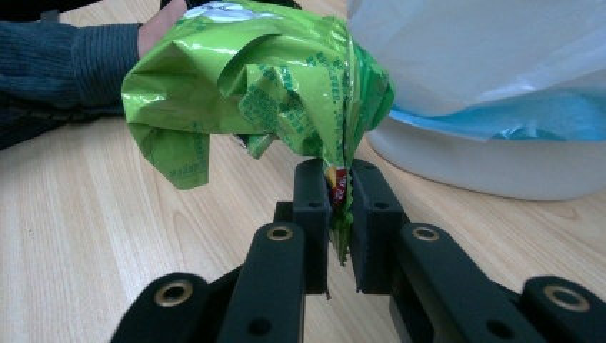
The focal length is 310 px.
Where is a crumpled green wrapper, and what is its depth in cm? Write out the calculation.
Location: (272, 86)
Opposite edges: (146, 54), (356, 146)
Size in the image = √((356 − 146)² + (146 − 54)²) = 229 px
Real size ≈ 6.8 cm
Distance = focal length × real size ÷ size in the image = 310 × 6.8 ÷ 229 = 9.2 cm
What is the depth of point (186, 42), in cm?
8.9
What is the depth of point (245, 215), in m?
0.218
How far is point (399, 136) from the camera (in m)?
0.204
